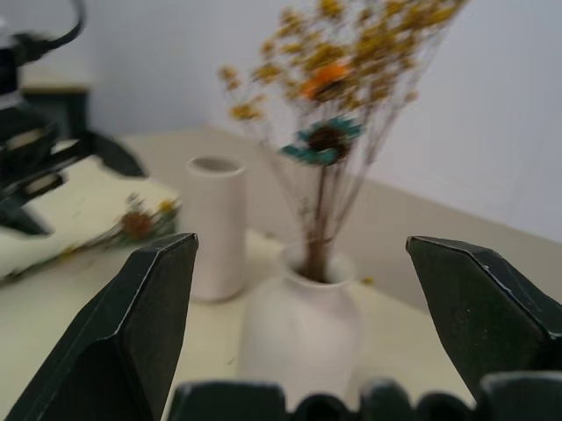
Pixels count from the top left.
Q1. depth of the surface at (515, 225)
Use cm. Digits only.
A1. 63.9

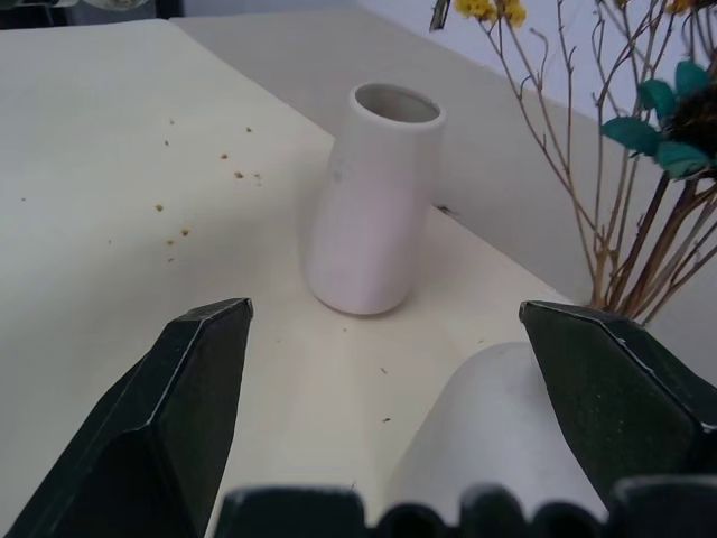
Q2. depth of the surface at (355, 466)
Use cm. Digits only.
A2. 24.9

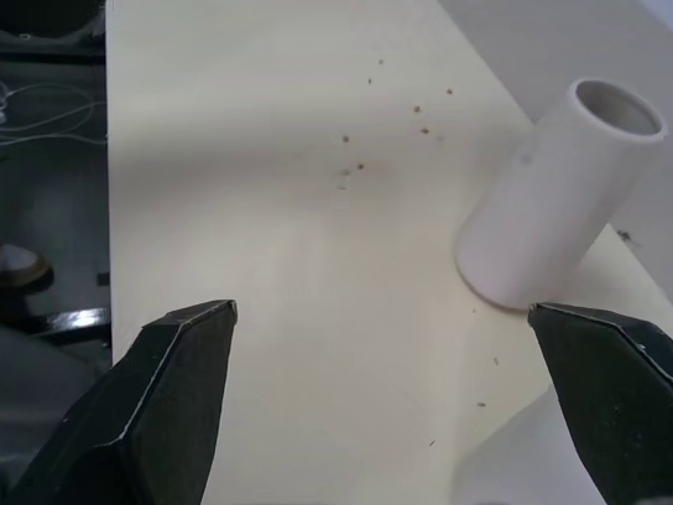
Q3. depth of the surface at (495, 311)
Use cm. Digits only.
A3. 34.6

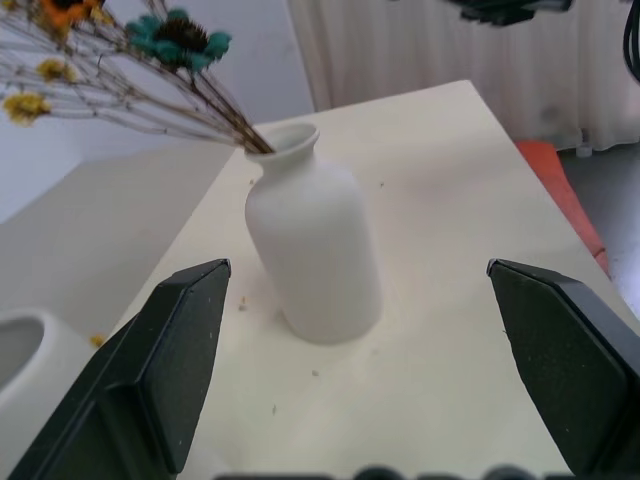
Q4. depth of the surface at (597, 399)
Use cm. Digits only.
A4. 6.5

